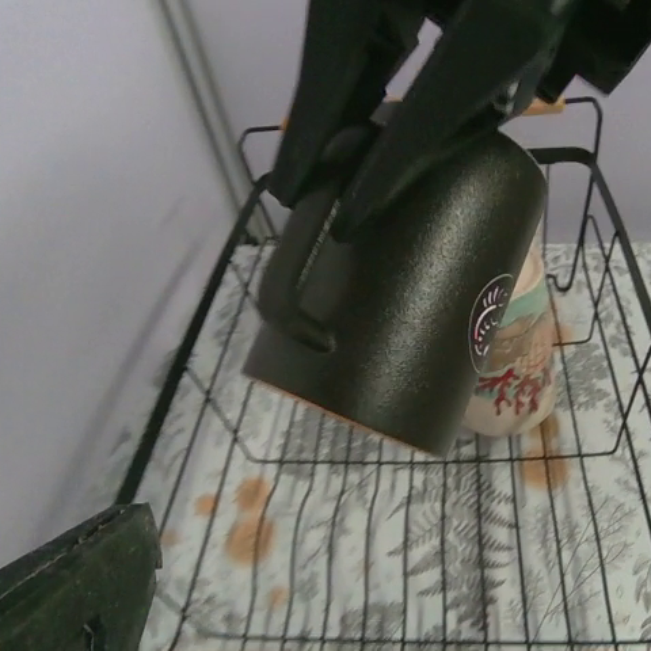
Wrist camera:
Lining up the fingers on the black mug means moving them 0.4 in left and 0.0 in up.
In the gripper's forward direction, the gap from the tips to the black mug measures 3.8 in.
